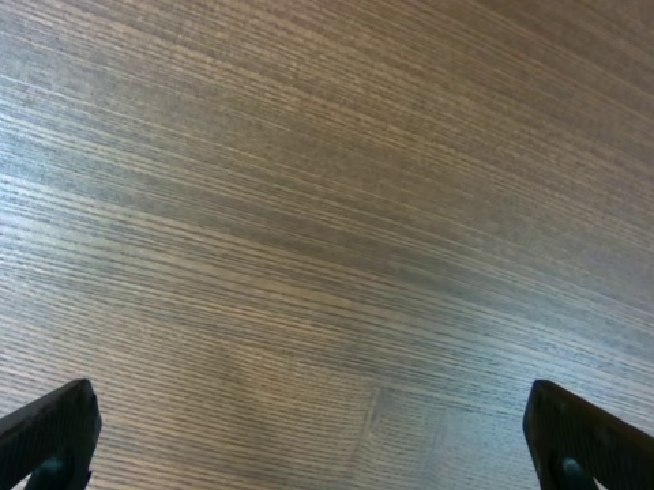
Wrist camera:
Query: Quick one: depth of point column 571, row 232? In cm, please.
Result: Approx. 22.6 cm
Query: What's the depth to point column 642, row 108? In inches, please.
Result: Approx. 9.4 in
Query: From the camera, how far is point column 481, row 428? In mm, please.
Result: Approx. 210 mm
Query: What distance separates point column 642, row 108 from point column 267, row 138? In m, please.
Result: Approx. 0.204 m
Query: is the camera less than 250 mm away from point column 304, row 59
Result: Yes
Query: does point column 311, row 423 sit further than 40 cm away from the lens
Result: No
